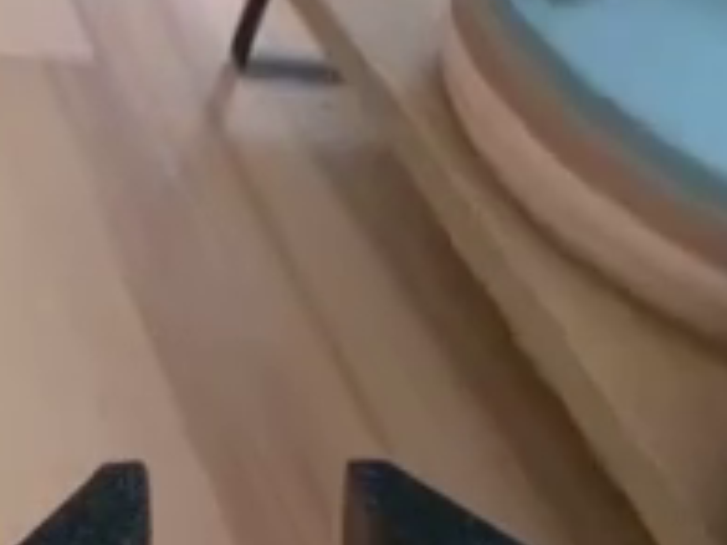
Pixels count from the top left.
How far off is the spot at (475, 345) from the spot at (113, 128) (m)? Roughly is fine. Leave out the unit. 0.12
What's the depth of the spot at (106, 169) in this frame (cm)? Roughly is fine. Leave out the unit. 34
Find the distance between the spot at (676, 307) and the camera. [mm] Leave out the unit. 296
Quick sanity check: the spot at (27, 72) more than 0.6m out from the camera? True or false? False.
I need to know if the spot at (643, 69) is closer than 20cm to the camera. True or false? False.
